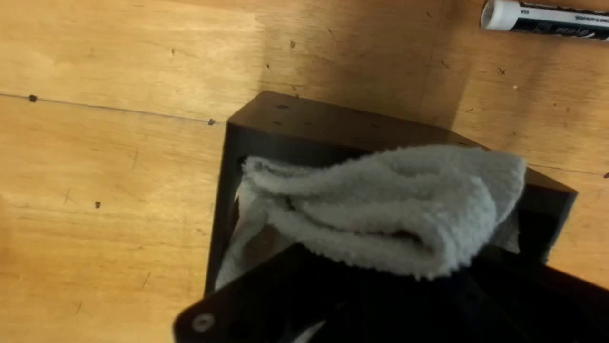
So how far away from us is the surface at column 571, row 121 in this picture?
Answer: 256 millimetres
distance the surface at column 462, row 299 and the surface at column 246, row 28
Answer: 214 millimetres
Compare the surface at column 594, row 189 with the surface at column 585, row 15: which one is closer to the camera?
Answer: the surface at column 585, row 15
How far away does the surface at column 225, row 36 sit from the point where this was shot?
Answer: 238 millimetres
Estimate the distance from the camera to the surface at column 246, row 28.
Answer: 237 millimetres
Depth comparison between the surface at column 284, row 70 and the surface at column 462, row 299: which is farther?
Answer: the surface at column 284, row 70
